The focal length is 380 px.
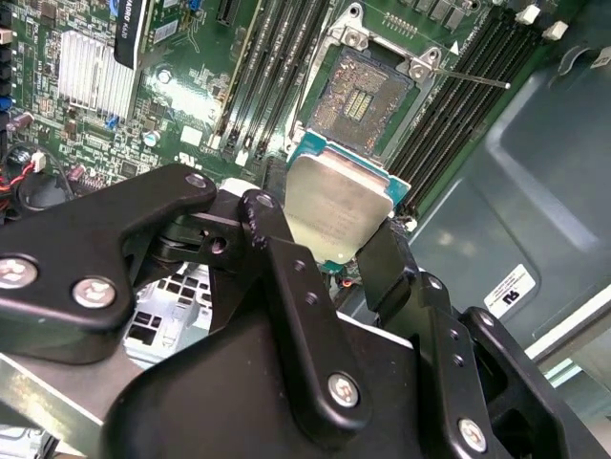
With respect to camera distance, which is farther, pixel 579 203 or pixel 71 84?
pixel 71 84

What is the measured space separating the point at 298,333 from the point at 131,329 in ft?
0.854

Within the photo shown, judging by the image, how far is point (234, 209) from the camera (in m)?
0.110

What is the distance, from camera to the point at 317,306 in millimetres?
76

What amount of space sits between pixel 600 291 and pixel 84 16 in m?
0.297

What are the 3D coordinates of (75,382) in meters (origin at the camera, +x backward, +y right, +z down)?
(-0.057, -0.035, 0.024)

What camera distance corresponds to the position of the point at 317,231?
15.2 cm

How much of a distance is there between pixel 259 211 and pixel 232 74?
168mm

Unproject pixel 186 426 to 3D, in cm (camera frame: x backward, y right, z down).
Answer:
(-5.2, -1.6, 2.7)

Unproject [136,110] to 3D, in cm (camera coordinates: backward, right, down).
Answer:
(-25.4, -11.3, -7.9)

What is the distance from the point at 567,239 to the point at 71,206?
0.200 metres

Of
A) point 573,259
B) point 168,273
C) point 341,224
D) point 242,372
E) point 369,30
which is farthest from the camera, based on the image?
point 369,30

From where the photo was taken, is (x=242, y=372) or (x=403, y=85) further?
(x=403, y=85)

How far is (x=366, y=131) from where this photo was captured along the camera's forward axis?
259 mm

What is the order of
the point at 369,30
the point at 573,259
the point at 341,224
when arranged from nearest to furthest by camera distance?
the point at 341,224 → the point at 573,259 → the point at 369,30

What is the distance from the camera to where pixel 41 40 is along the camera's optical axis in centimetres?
22.8

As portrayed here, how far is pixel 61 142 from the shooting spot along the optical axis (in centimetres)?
26.7

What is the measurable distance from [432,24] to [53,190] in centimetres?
29.3

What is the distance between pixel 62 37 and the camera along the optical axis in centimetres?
22.0

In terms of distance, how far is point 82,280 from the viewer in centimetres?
6.1

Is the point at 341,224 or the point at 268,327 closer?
the point at 268,327

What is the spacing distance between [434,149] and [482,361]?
19.0 centimetres

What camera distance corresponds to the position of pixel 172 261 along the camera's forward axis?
100 mm
